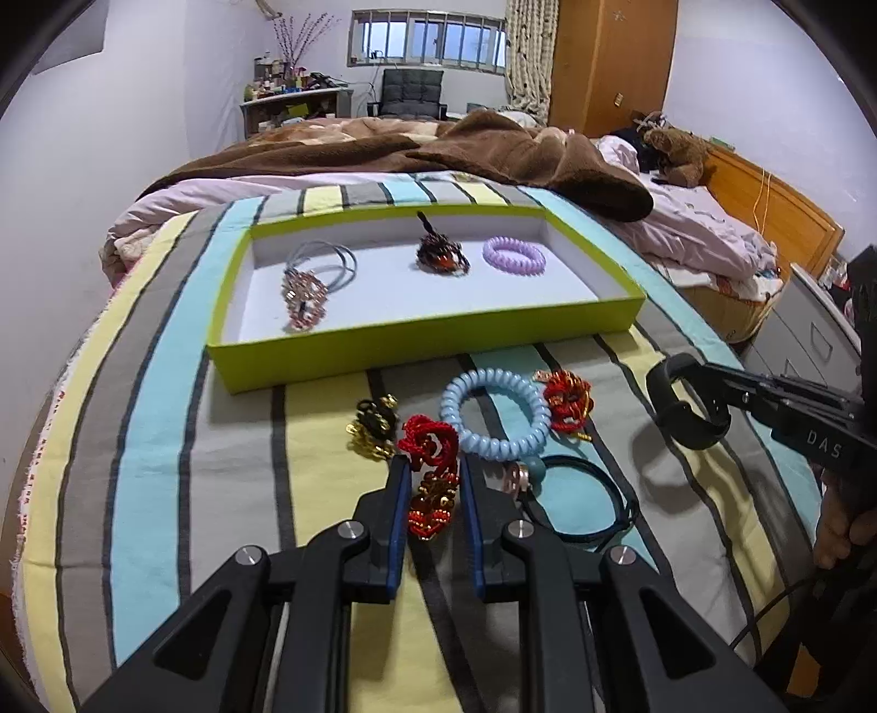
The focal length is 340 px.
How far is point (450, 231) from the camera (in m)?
0.287
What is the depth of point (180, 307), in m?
0.204
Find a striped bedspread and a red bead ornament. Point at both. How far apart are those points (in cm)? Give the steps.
Striped bedspread: pixel (153, 474), depth ≈ 12.0 cm
Red bead ornament: pixel (427, 439), depth ≈ 12.3 cm
Gap in the image plane ≈ 13.9 cm
Depth gap = 12.3 - 12.0 = 0.3 cm
Distance = sqrt(gap in the image plane^2 + depth gap^2) = sqrt(13.9^2 + 0.3^2) = 13.9 cm
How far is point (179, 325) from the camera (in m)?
0.190
